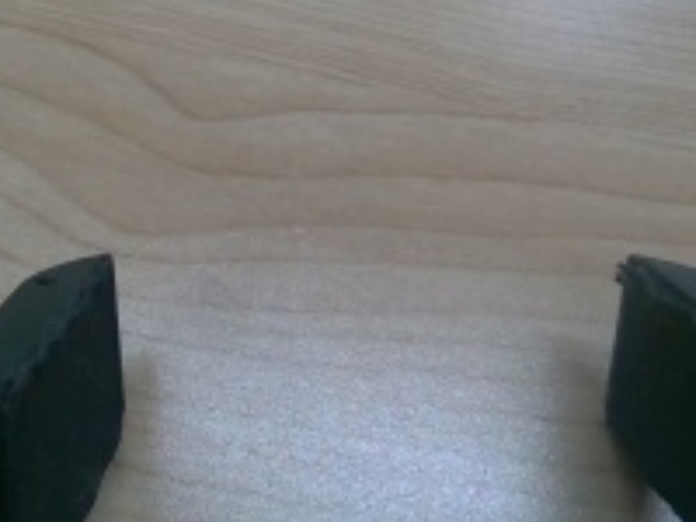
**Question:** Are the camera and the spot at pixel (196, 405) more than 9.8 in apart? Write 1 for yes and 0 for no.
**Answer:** 0

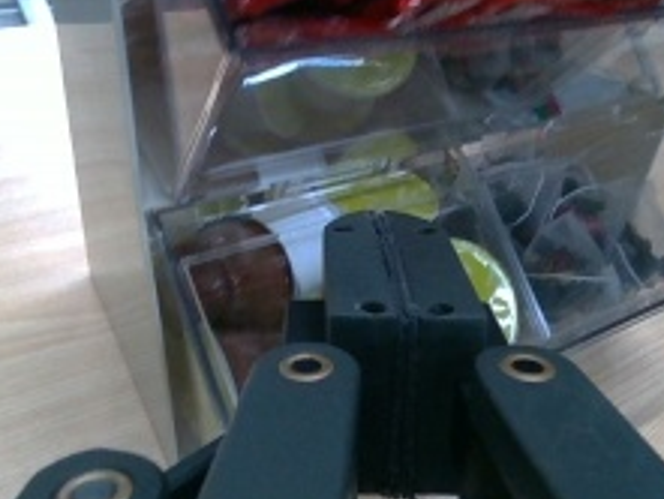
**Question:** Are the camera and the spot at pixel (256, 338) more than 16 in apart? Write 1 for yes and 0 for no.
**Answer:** 0

